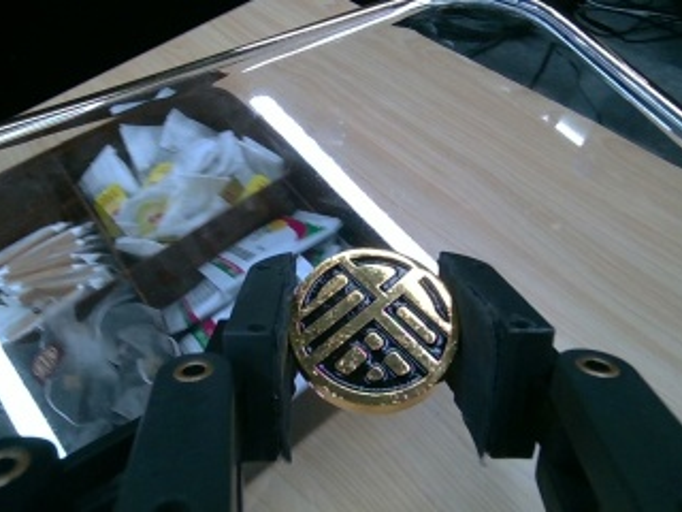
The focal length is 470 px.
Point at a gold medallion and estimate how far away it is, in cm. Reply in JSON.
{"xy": [374, 325], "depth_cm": 8.9}
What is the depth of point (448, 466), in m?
0.242
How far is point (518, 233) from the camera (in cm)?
32.2
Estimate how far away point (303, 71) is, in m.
0.453
